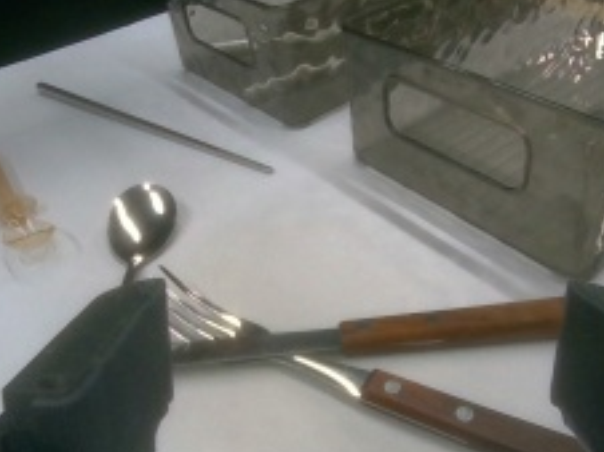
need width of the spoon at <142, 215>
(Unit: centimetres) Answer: 4.0 centimetres.
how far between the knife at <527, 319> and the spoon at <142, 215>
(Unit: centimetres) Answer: 19.2 centimetres.
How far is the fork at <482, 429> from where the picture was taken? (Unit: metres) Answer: 0.192 metres.
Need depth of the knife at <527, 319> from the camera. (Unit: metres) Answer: 0.224 metres.
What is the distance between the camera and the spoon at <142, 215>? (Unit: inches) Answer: 11.8 inches.
